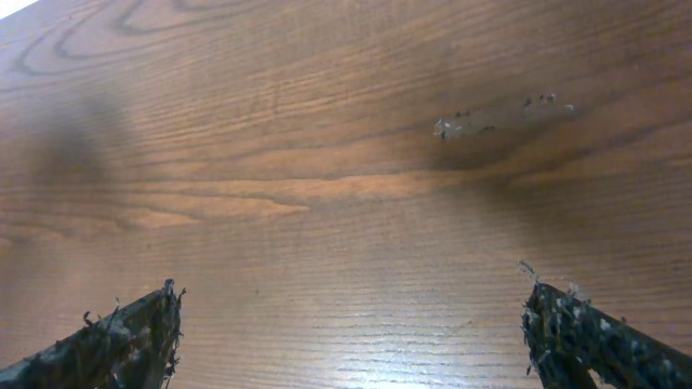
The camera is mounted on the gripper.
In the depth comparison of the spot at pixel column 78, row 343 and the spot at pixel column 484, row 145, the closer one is the spot at pixel column 78, row 343.
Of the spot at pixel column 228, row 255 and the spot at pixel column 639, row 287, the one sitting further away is the spot at pixel column 228, row 255.
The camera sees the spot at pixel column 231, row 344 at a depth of 10.3 in.
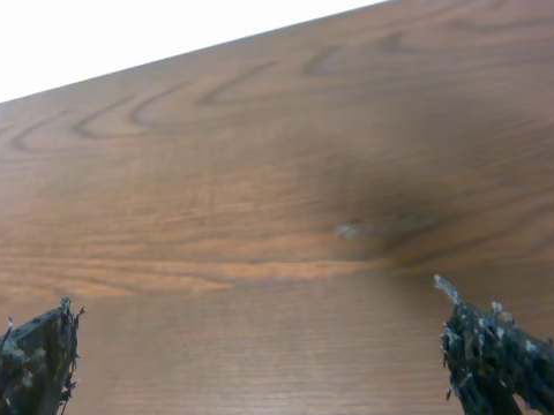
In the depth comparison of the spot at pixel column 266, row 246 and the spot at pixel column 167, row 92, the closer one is the spot at pixel column 266, row 246.
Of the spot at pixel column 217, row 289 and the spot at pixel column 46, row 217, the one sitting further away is the spot at pixel column 46, row 217.
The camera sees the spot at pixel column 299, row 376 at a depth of 11.8 in.
